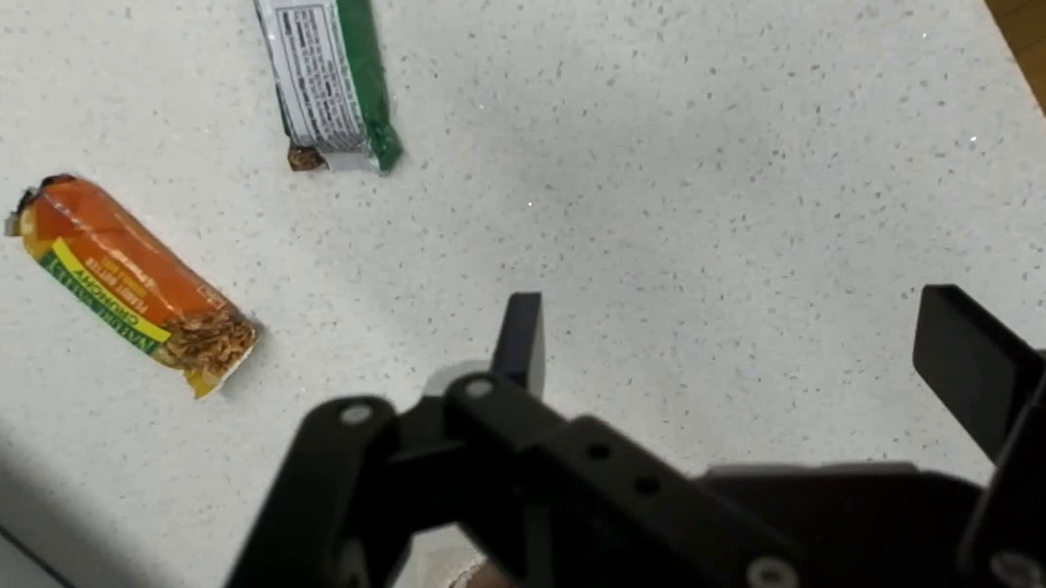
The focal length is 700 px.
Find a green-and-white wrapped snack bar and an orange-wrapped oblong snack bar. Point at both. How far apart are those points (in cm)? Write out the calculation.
Green-and-white wrapped snack bar: at (319, 38), depth: about 27.6 cm
Orange-wrapped oblong snack bar: at (134, 280), depth: about 33.9 cm
Gap across the image: about 15.2 cm
Depth gap = 33.9 - 27.6 = 6.3 cm
Straight-line distance = sqrt(gap across the image^2 + depth gap^2) = sqrt(15.2^2 + 6.3^2) = 16.5 cm
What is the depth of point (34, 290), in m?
0.383
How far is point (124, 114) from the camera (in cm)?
32.6
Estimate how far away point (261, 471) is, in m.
0.416
